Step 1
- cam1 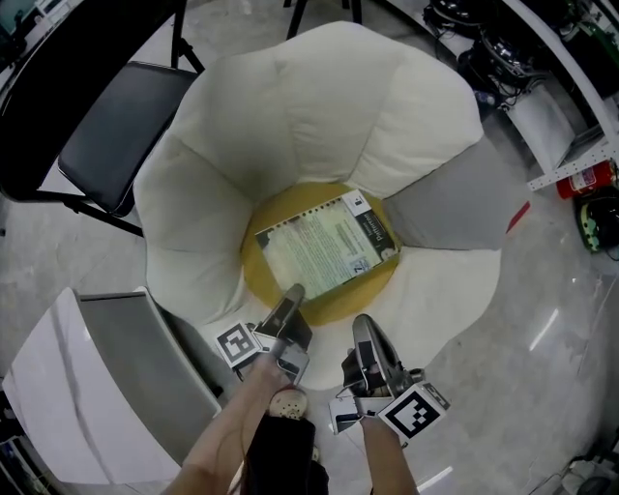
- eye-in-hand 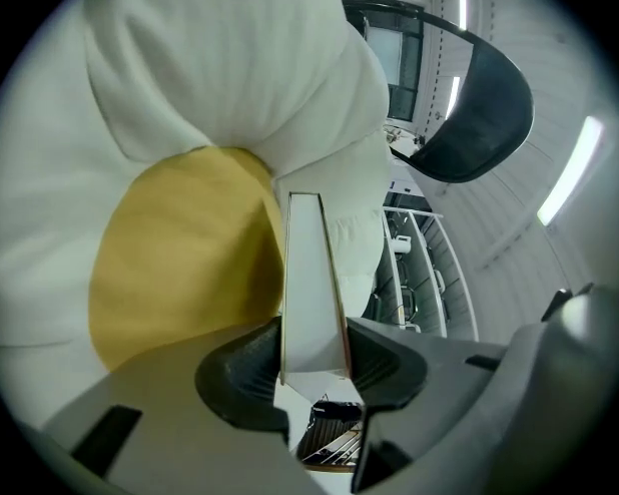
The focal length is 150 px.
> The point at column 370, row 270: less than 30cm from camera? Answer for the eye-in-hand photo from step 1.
No.
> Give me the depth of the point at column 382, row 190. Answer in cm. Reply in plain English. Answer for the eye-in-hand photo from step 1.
38.6cm or so.
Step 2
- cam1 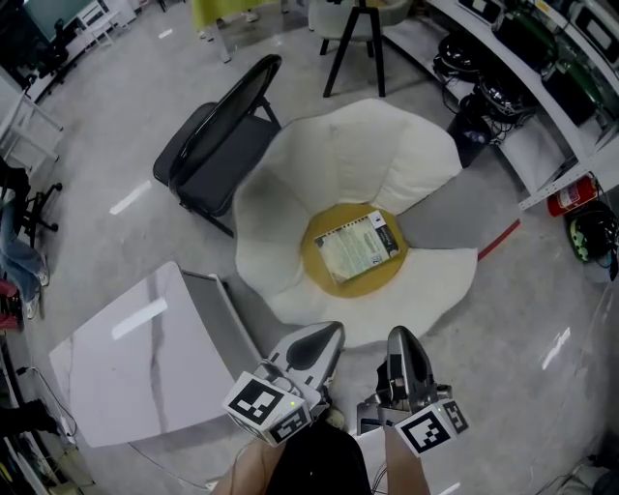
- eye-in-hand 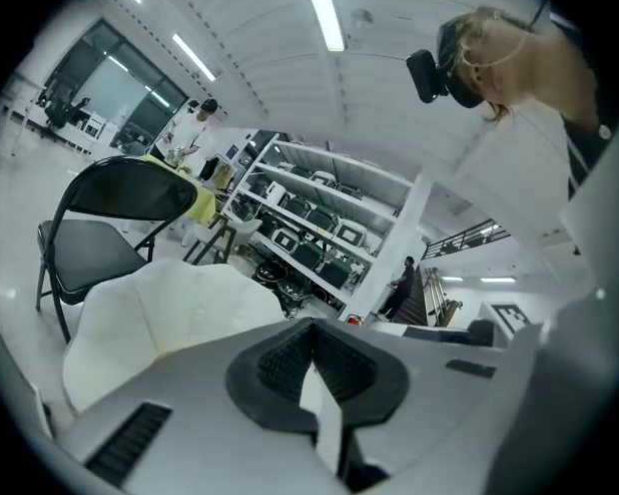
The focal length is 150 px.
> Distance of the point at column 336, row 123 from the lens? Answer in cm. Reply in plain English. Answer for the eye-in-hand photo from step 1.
Maybe 18.1cm.
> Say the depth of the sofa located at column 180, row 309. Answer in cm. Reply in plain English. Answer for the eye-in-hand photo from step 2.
44.1cm from the camera.
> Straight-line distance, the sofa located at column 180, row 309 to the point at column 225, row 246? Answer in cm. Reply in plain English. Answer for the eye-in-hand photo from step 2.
I get 83.0cm.
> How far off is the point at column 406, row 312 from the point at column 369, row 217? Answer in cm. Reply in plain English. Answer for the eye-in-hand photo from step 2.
They're about 352.9cm apart.
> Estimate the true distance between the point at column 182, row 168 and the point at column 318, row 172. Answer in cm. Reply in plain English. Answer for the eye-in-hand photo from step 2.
approx 161.4cm
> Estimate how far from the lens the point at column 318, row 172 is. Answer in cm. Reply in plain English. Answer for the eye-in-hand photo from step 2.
That's 180.1cm.
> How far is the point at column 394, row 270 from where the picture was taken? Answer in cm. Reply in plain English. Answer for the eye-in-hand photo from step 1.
Around 139.2cm.
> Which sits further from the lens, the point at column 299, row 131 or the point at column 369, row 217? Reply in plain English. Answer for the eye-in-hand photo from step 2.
The more distant is the point at column 299, row 131.
